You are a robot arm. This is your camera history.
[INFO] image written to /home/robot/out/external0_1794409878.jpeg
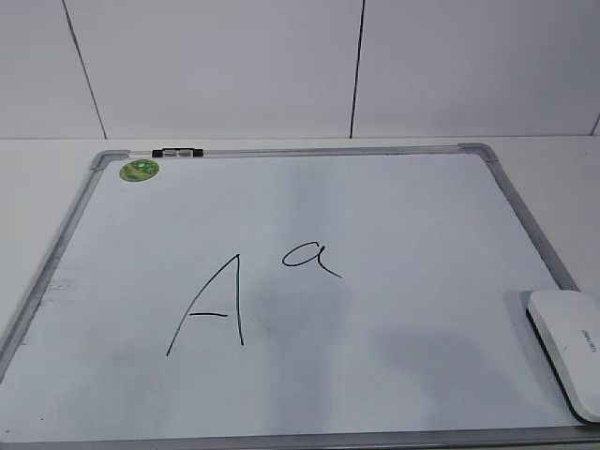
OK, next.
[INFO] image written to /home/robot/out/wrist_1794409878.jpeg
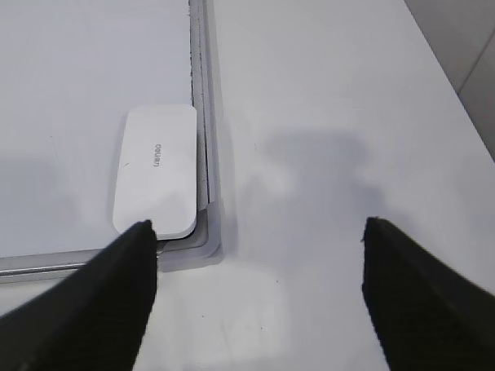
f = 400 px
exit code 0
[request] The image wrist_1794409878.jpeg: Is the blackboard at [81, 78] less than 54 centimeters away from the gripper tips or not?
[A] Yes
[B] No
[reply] A
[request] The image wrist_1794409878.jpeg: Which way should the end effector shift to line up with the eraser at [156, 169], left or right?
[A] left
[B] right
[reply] A
